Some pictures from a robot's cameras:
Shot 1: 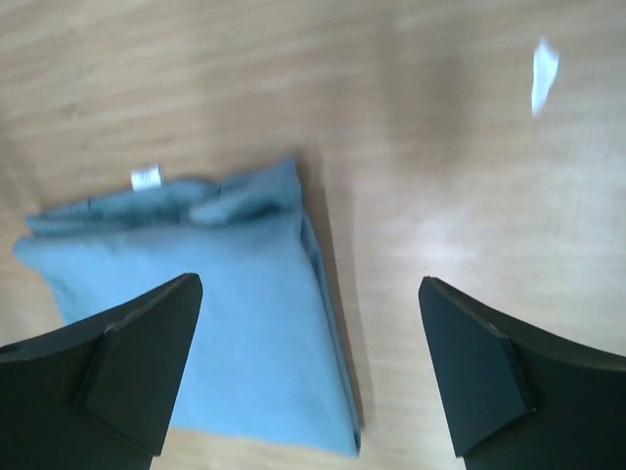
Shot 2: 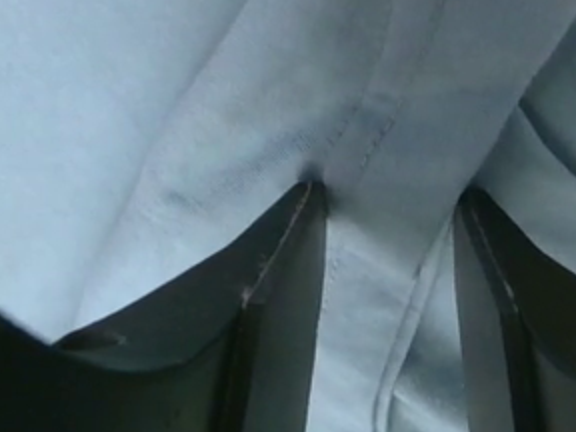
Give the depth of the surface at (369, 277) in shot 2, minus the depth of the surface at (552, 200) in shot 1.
-2.9 cm
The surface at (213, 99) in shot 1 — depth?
approx. 24.0 cm
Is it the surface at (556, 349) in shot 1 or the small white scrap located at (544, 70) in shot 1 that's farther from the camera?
the small white scrap located at (544, 70) in shot 1
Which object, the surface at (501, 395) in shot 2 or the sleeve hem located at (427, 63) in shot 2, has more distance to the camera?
the sleeve hem located at (427, 63) in shot 2
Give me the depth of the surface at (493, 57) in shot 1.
approx. 17.9 cm
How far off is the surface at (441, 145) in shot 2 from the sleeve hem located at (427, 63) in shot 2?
approx. 1.6 cm
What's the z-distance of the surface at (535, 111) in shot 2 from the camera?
approx. 12.7 cm
